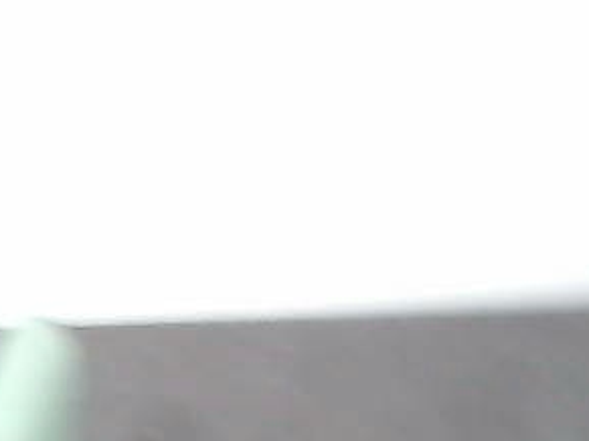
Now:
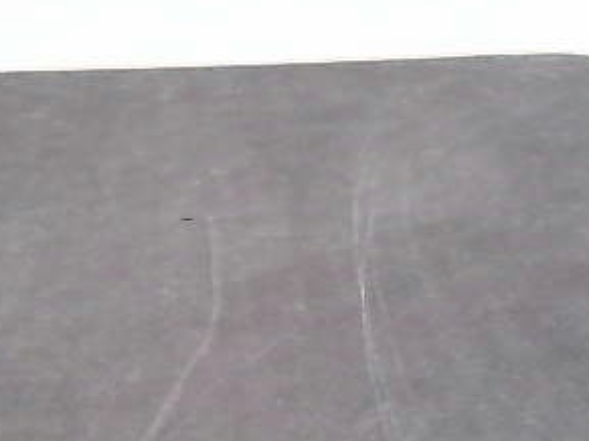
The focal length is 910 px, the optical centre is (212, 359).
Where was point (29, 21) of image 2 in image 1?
[258, 275]
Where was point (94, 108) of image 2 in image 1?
[311, 361]
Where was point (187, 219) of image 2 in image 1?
out of view
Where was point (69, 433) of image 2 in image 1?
out of view
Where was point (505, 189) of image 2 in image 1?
out of view
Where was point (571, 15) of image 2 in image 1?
out of view
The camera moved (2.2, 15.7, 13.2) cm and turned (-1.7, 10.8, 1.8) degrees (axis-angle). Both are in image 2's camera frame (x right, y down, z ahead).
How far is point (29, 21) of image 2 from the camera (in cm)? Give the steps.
In image 1: (258, 275)
Lens distortion: small
Corrected for the turn = (258, 275) rotated by (1.7, -10.8, -1.8) degrees = (82, 248)
Parallax in y = 248 - 21 = 227 px
Pixels from centre = 248 - 359 = -111 px
Depth = (focal length * move down - pixels from centre * move ahead) / parallax = (910 * 15.7 - (-111) * 13.2) / 227 = (14287 - (-1465.2)) / 227 = 15752.2 / 227 = 69.4 cm
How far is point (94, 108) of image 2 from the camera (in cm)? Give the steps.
In image 1: (311, 361)
Lens distortion: small
Corrected for the turn = (311, 361) rotated by (1.7, -10.8, -1.8) degrees = (139, 334)
Parallax in y = 334 - 108 = 226 px
Pixels from centre = 334 - 359 = -25 px
Depth = (focal length * move down - pixels from centre * move ahead) / parallax = (910 * 15.7 - (-25) * 13.2) / 226 = (14287 - (-330)) / 226 = 14617 / 226 = 64.7 cm
